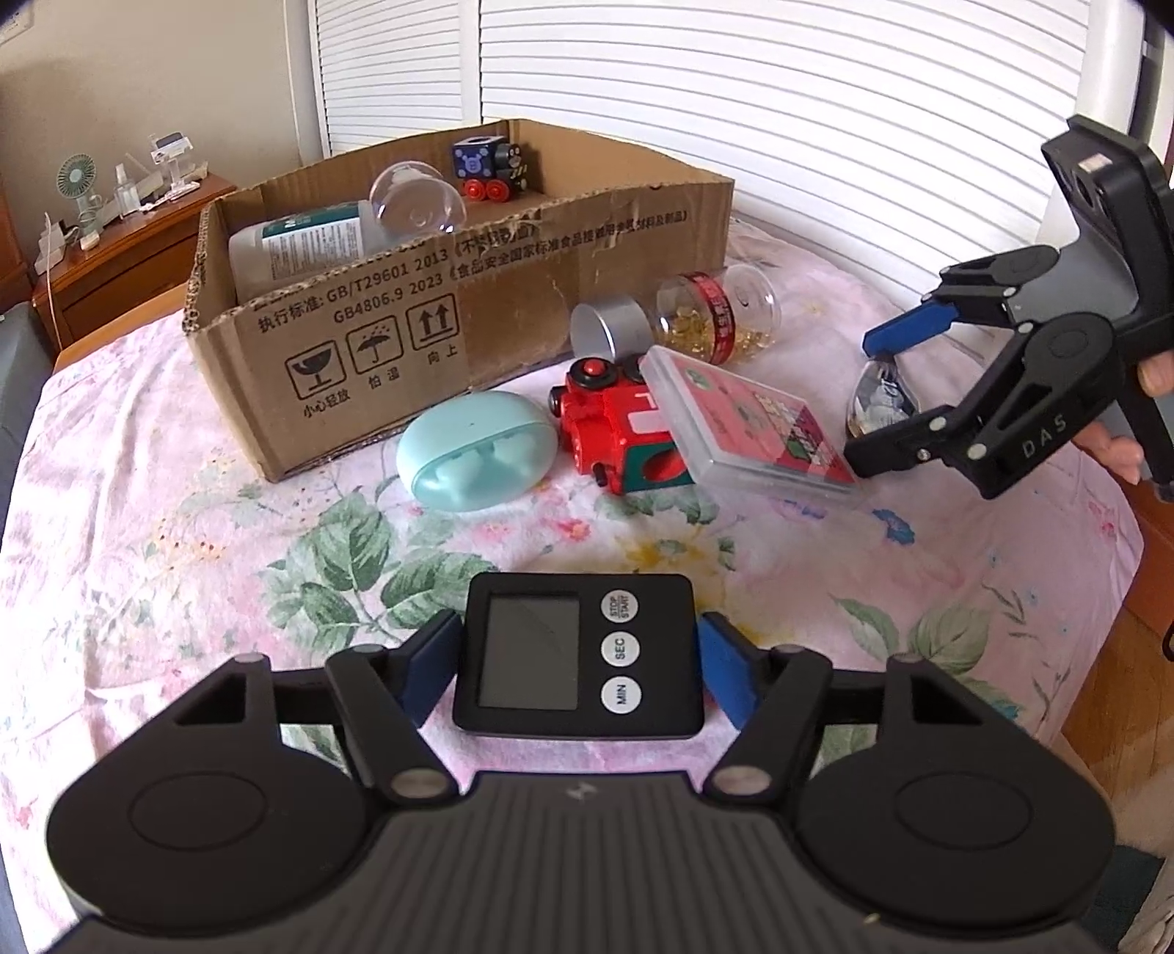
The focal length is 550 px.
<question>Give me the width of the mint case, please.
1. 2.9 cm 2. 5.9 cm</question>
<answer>2</answer>
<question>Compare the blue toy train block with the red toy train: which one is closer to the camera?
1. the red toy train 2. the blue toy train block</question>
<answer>1</answer>
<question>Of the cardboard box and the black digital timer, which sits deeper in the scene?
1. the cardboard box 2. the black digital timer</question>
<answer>1</answer>
